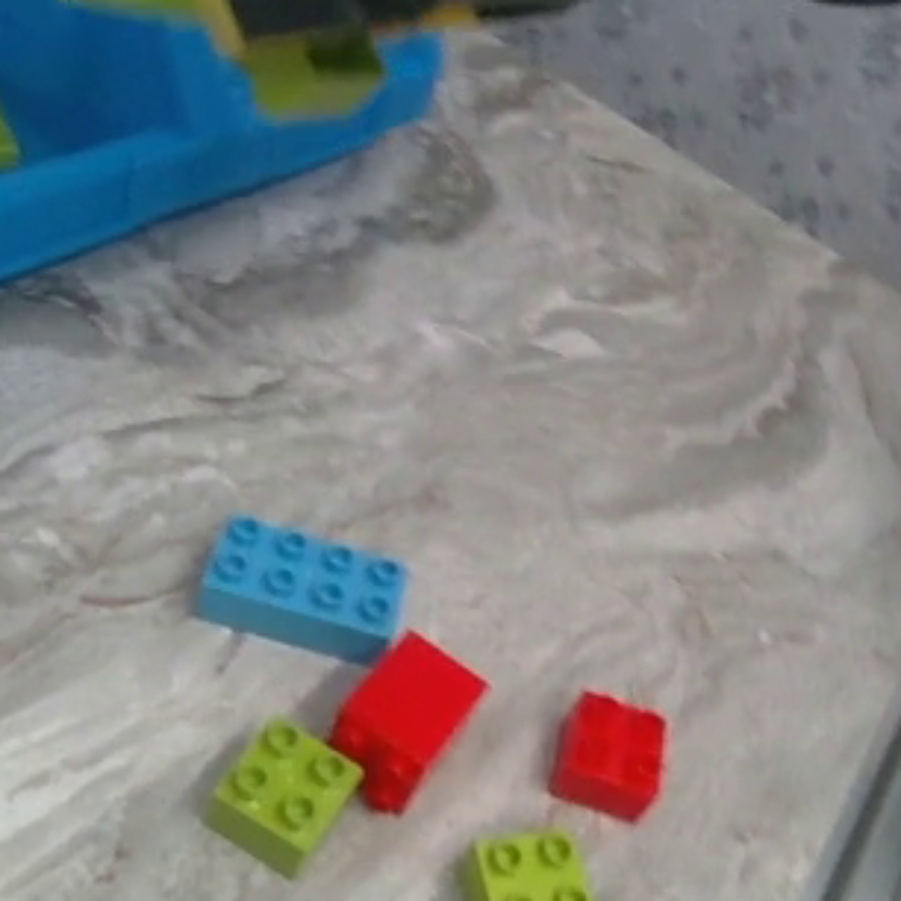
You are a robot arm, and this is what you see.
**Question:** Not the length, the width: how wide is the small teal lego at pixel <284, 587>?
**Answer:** 1.4 inches

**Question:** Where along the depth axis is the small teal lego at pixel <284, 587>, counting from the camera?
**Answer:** 14.5 inches

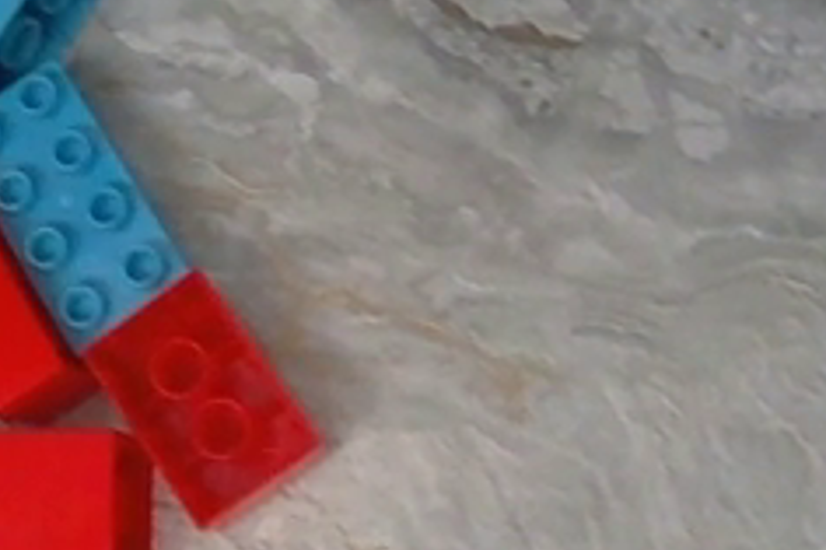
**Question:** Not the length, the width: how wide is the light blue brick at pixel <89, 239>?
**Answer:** 1.2 inches

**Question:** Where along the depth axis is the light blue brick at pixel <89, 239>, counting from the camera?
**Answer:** 12.1 inches

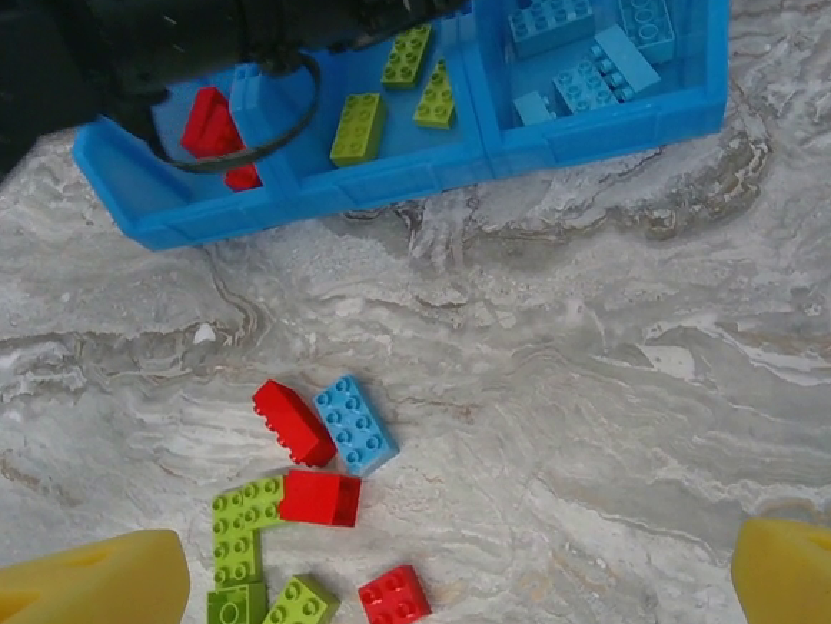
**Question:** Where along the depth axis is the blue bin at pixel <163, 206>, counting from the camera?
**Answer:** 19.1 inches

